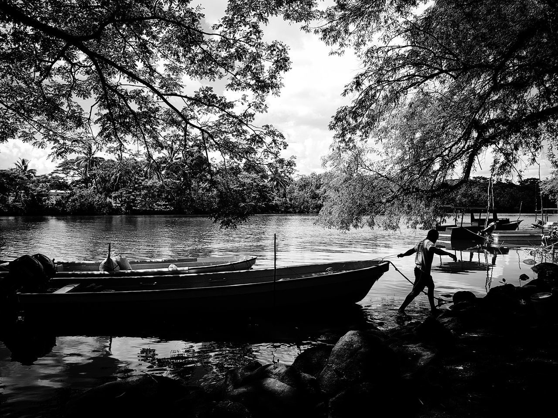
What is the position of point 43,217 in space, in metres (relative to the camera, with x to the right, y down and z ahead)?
(-41.08, 1.48, 58.09)

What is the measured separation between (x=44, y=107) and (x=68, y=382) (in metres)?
7.68

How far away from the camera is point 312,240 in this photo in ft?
101

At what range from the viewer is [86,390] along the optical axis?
13.9 ft

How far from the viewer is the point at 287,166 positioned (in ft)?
30.6

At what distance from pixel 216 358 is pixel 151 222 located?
4834cm

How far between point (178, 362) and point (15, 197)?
64.9m

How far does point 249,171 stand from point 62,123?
6.03m

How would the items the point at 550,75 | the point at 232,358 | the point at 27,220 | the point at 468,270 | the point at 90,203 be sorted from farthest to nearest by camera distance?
the point at 90,203 → the point at 27,220 → the point at 468,270 → the point at 550,75 → the point at 232,358

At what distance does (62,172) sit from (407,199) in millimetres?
71469

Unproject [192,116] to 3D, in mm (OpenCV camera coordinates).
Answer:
(-2459, -2633, 9516)

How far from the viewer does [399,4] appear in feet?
29.2

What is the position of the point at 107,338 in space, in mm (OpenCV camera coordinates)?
(-4076, 3074, 7898)

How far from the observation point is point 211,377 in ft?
18.8

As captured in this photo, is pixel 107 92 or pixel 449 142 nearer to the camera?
pixel 107 92

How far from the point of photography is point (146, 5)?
734 centimetres

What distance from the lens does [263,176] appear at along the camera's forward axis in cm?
952

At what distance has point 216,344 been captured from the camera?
7.49 meters

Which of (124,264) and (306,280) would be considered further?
(124,264)

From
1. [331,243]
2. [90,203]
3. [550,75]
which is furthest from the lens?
[90,203]

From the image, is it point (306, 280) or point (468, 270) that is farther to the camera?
point (468, 270)

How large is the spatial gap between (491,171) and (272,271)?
773 cm

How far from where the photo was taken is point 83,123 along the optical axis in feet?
32.8
